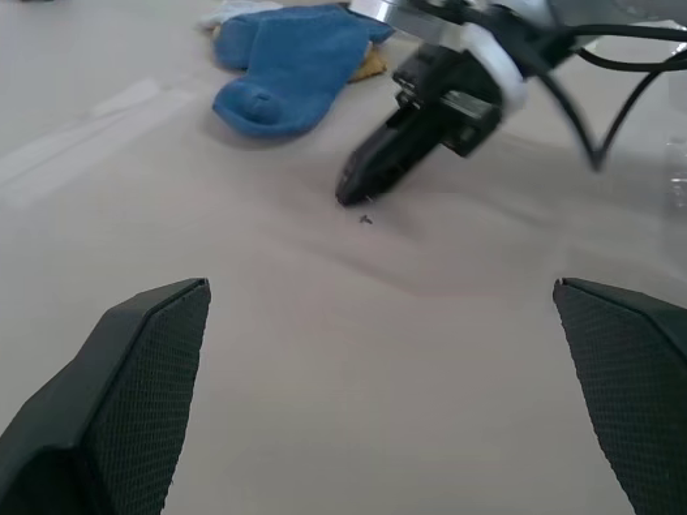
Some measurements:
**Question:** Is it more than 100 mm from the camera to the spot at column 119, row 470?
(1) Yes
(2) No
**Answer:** 2

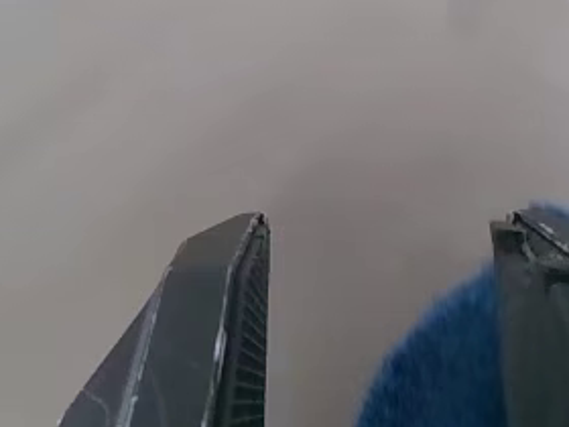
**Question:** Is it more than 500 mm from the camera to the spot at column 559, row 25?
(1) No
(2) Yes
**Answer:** 1

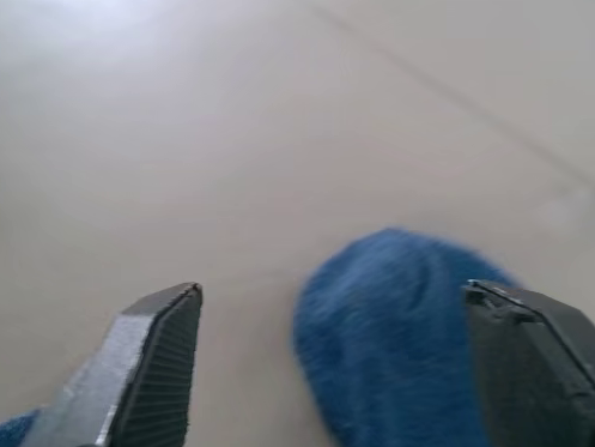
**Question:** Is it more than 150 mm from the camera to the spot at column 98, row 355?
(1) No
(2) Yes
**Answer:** 1

